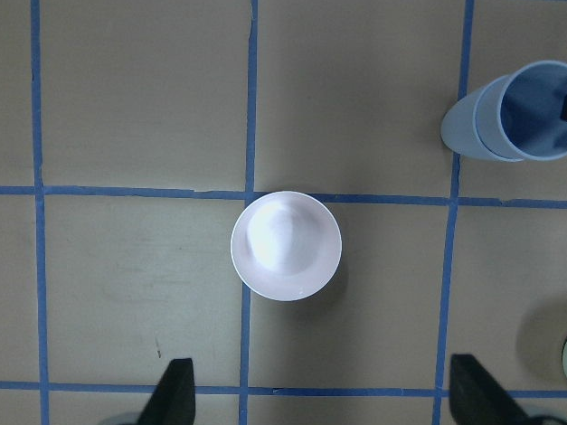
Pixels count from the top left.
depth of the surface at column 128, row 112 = 475 mm
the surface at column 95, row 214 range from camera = 486 mm
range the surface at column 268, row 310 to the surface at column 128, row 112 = 280 mm
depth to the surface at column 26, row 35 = 465 mm
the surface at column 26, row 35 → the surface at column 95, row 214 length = 210 mm
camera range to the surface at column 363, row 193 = 490 mm
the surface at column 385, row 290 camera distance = 502 mm
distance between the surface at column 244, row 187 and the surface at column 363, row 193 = 139 mm
